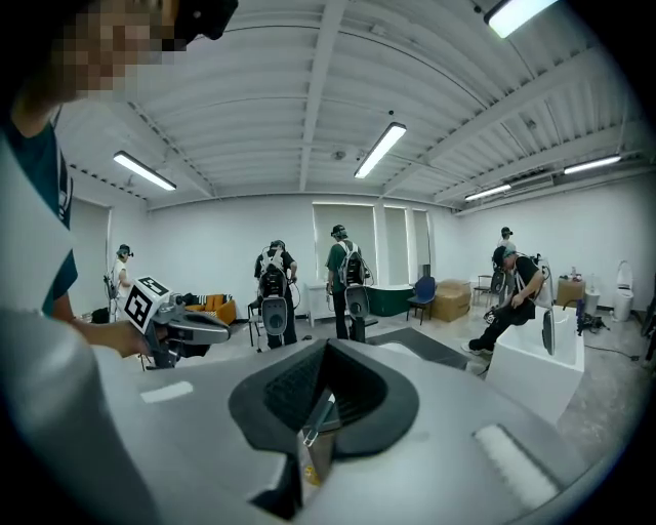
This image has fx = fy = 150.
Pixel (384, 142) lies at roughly 1.46 m from the camera.
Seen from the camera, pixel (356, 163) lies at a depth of 2.49 m.
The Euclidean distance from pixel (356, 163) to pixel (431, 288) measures 2.74 m.
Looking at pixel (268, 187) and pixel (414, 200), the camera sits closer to pixel (268, 187).
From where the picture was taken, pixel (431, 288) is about 2.66 m away.
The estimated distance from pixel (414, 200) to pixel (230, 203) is 4.60 m.
